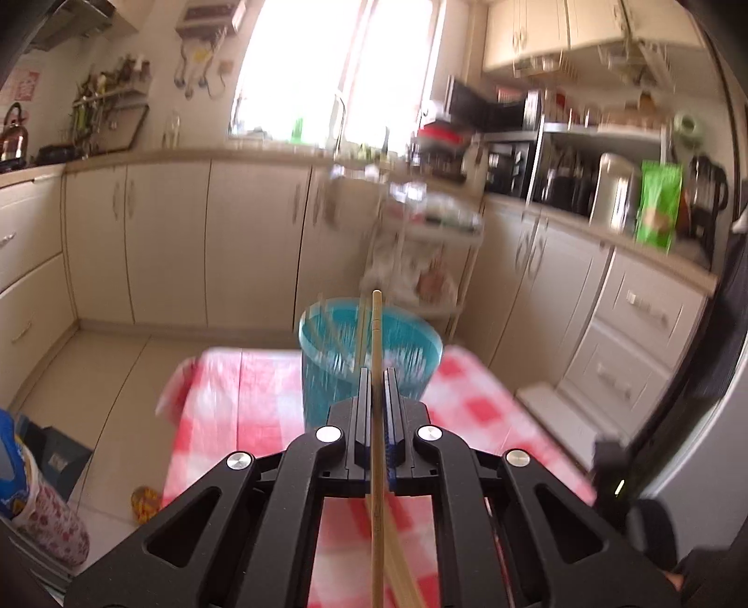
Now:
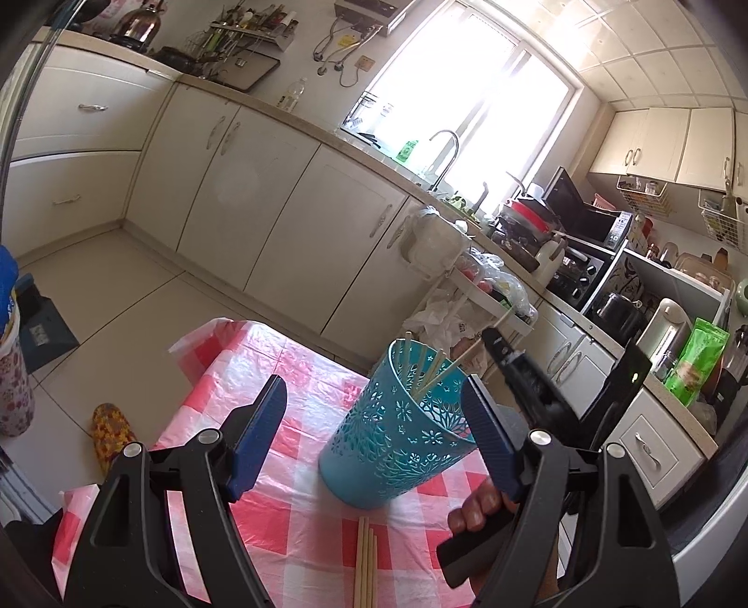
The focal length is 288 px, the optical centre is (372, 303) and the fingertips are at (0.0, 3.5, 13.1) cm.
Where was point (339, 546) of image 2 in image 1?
[352, 524]
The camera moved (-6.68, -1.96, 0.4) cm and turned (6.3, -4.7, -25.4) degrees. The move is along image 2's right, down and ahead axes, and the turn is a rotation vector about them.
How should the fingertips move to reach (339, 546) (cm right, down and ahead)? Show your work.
In image 1: (352, 524)
Lens distortion: too large to triangulate
Estimated depth ≈ 19.9 cm
Right of the camera ≈ -3.1 cm
Down from the camera ≈ 23.1 cm
From the fingertips = (right, down, depth) - fingertips = (-3.1, 23.1, 19.9) - (0.0, 3.5, 13.1) = (-3.1, 19.6, 6.8) cm
Between the fingers? no
